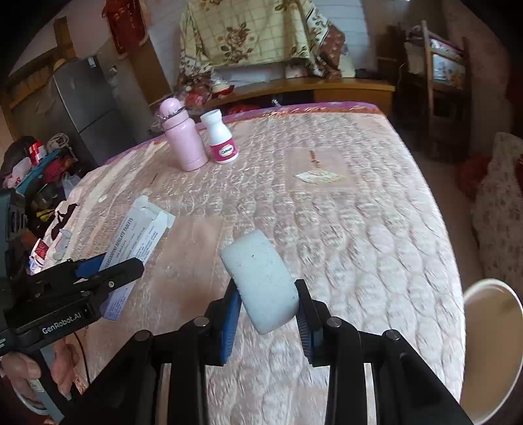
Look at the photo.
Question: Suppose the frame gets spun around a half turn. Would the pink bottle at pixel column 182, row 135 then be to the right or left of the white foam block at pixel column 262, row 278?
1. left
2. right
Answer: 2

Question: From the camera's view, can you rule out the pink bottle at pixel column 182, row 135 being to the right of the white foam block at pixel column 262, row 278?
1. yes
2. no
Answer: 1

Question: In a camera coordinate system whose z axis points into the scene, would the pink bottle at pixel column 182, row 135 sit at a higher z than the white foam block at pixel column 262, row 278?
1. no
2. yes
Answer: 2

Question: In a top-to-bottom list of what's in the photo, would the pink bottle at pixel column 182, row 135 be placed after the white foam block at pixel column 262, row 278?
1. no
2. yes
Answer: 1

